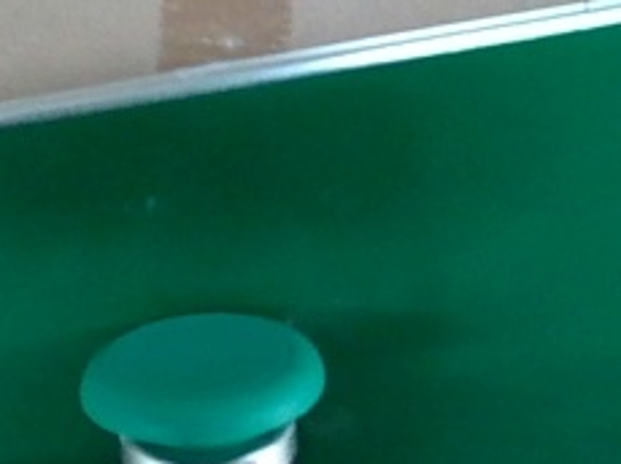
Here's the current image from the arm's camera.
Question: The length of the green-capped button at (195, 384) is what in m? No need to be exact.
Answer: About 0.04 m.

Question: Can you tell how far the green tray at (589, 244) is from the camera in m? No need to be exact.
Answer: About 0.18 m.

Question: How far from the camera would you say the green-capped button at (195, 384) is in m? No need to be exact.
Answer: About 0.17 m.

